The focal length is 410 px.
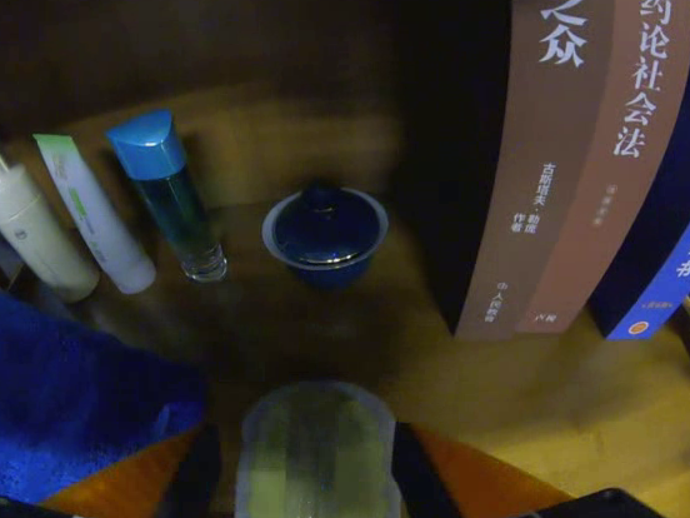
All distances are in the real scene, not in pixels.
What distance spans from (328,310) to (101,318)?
167 mm

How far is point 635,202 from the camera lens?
0.14 m

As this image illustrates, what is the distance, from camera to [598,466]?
0.16 meters

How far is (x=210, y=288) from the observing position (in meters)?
0.27

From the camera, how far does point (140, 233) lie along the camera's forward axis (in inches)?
12.56

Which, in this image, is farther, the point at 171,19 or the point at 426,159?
the point at 426,159

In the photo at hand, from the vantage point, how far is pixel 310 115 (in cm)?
27.5

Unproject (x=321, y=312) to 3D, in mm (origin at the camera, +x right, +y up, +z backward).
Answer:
(-14, -38, -255)

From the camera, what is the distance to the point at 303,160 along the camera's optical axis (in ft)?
1.00

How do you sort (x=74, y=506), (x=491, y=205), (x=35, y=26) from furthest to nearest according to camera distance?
(x=35, y=26)
(x=491, y=205)
(x=74, y=506)

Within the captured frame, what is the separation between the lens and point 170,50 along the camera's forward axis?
0.736 ft

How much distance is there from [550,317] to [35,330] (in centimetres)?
29.0

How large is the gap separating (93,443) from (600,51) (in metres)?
0.26

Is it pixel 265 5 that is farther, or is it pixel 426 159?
pixel 426 159

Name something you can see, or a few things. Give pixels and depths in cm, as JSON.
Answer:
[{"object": "blue-capped bottle", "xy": [166, 189], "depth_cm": 21.2}, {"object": "dark blue lidded cup", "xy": [324, 233], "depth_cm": 23.0}, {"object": "wooden countertop", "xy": [573, 401], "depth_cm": 19.2}, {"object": "white pump bottle", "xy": [25, 214], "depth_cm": 21.0}, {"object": "folded blue towel", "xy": [38, 394], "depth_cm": 14.7}]

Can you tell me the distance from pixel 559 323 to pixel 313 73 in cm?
23.9

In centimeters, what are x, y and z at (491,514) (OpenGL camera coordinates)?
(3.7, -6.9, -7.5)

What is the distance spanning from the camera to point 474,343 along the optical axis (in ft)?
0.75
